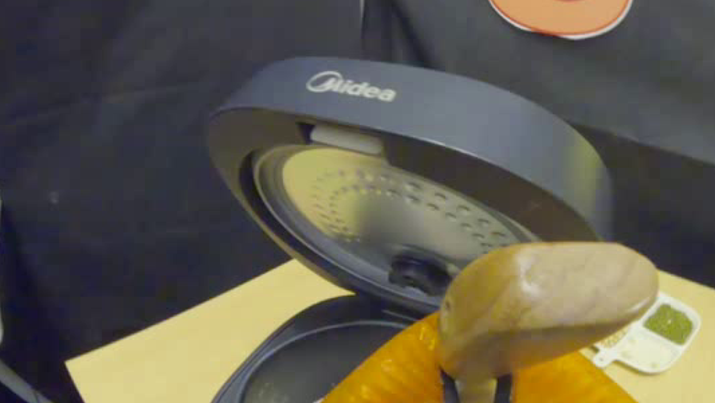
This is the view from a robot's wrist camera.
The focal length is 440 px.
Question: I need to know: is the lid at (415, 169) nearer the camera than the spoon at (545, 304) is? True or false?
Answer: false

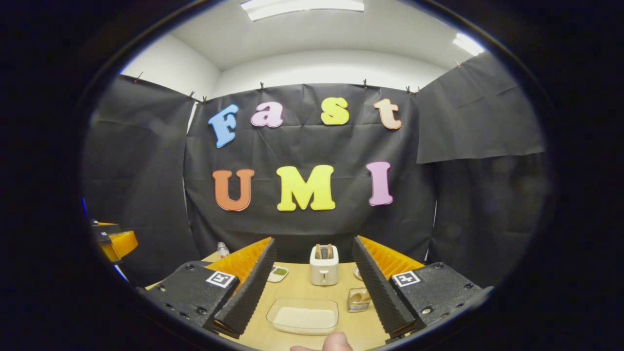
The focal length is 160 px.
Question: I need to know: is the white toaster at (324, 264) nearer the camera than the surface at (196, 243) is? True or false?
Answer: true

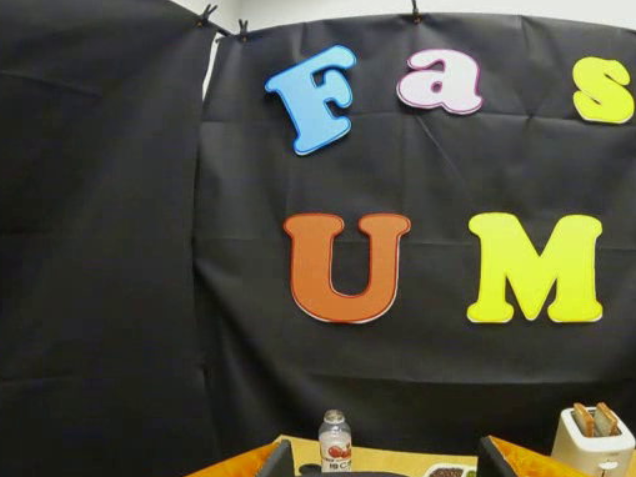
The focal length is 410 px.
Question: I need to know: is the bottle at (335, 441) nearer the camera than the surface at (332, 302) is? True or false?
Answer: true

